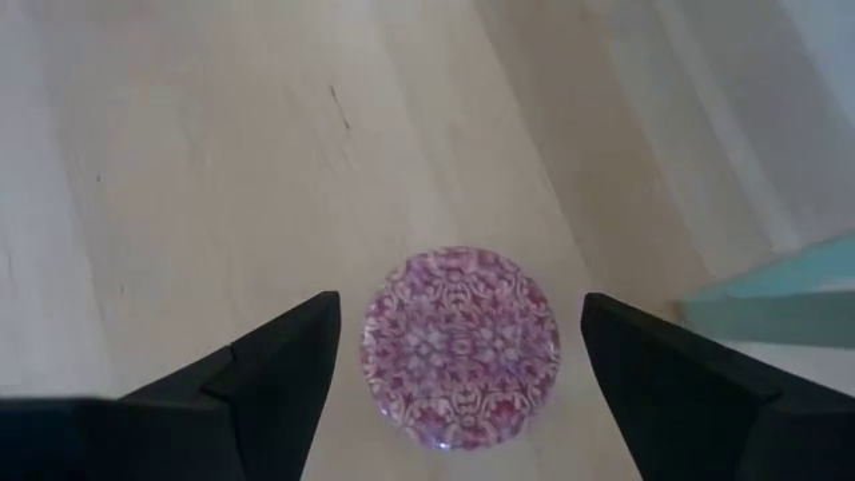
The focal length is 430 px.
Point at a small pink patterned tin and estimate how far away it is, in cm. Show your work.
Position in the image: (458, 344)
Opposite edges: (460, 247), (460, 448)
Size in pixels = 448 - 247 = 201 px
Actual size ≈ 6.1 cm
Depth = focal length × actual size / size in pixels = 430 × 6.1 / 201 = 13.0 cm
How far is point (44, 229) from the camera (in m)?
0.170
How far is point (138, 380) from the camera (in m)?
0.161
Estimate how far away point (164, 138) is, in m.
0.180
